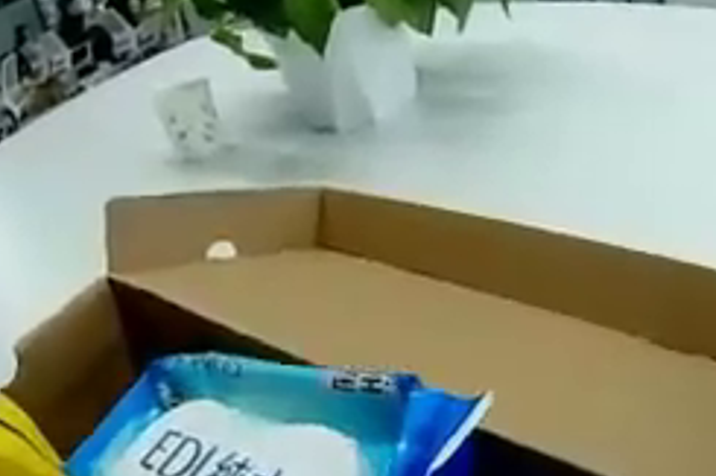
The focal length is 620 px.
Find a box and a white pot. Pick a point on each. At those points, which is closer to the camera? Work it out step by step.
Box: at (667, 392), depth ≈ 20.2 cm
White pot: at (349, 89), depth ≈ 60.0 cm
Comparison: 20.2 < 60.0
Closer: box
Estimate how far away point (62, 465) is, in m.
0.217
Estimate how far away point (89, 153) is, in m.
0.908
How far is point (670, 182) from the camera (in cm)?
39.9
